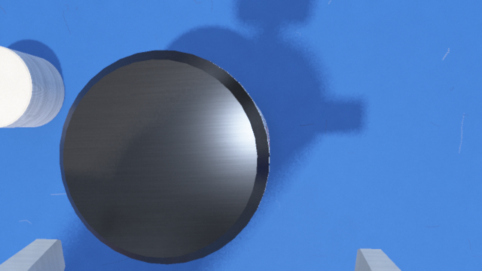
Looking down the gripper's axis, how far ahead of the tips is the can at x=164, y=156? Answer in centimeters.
2.1 centimeters.
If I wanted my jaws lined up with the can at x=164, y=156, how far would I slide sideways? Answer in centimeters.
1.6 centimeters to the left.
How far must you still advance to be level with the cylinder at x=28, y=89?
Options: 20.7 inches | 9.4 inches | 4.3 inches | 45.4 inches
4.3 inches
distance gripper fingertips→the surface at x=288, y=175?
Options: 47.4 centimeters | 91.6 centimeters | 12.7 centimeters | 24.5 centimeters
12.7 centimeters
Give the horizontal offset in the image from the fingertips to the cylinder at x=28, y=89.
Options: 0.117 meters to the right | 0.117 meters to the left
0.117 meters to the left
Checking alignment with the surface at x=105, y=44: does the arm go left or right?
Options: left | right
left
